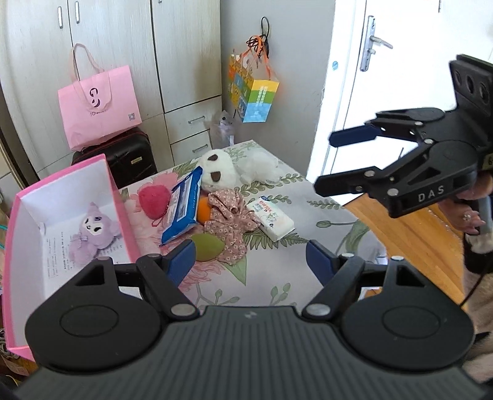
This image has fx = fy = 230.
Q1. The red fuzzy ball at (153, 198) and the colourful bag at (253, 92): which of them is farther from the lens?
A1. The colourful bag.

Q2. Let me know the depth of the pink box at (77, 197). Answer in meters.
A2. 0.337 m.

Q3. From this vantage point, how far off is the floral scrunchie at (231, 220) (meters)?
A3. 0.335 m.

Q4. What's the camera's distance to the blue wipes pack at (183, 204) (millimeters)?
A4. 344 mm.

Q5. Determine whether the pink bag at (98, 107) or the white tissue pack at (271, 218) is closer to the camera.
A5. The white tissue pack.

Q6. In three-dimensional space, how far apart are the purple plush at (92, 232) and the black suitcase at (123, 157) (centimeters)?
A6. 55.6 cm.

